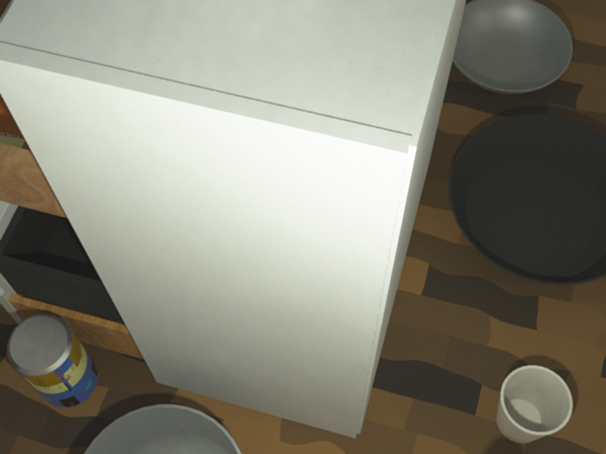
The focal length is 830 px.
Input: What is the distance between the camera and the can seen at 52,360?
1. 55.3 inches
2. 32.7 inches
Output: 2
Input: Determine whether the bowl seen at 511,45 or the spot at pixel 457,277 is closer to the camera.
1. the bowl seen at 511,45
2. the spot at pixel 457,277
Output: 2
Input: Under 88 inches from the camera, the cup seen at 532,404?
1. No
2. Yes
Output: 2
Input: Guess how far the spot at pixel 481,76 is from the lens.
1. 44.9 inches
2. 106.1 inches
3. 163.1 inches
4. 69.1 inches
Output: 1
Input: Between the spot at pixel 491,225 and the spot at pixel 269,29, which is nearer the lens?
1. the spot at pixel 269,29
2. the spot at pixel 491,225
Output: 1
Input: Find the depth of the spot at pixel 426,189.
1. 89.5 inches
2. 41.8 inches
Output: 2
